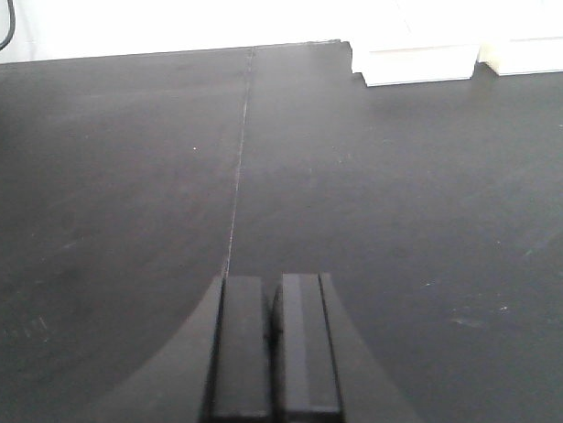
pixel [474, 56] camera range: 54.6 cm
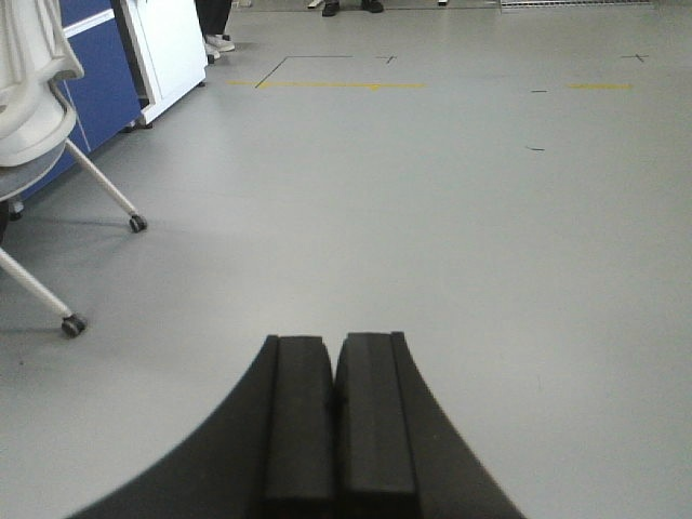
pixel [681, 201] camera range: 170.8 cm
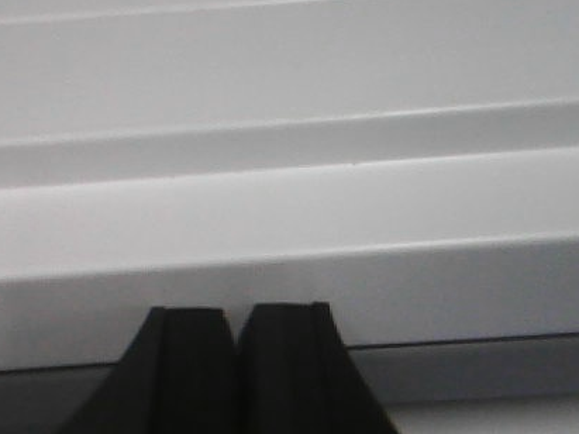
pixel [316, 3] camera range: 21.4 cm
